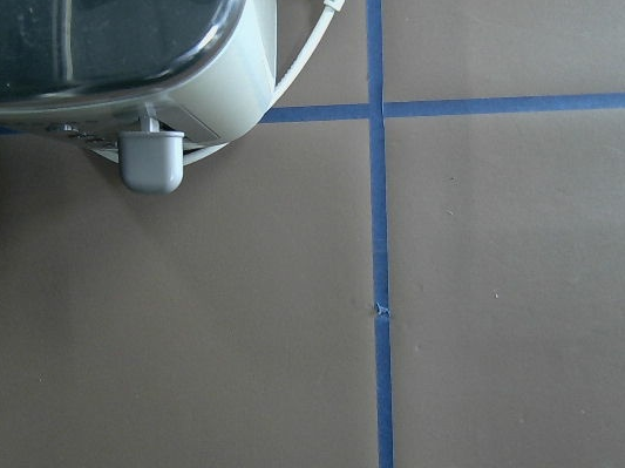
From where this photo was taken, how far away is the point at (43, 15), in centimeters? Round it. 18 cm
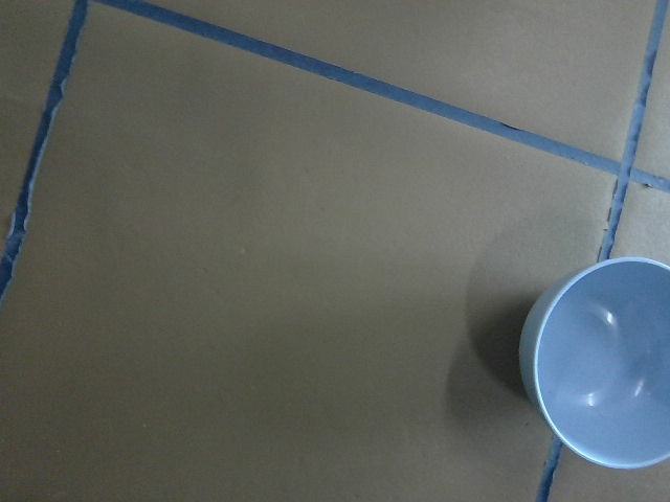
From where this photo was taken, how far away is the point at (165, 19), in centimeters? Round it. 32 cm
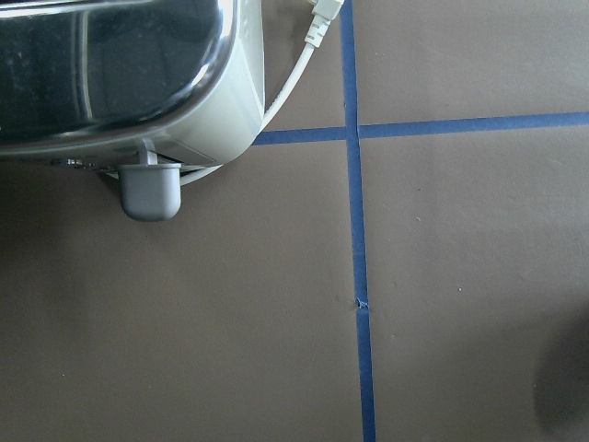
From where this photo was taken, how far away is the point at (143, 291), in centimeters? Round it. 33 cm
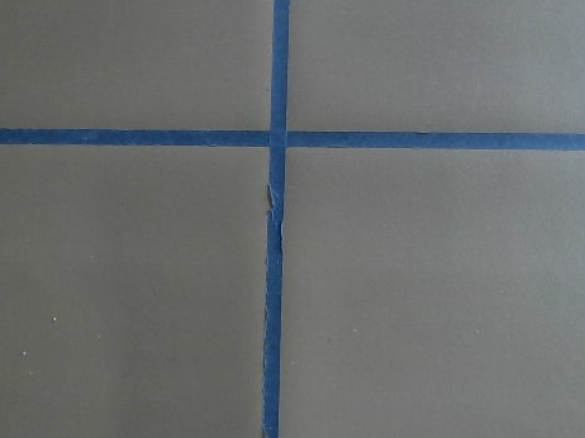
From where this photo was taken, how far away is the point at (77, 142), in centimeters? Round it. 37 cm
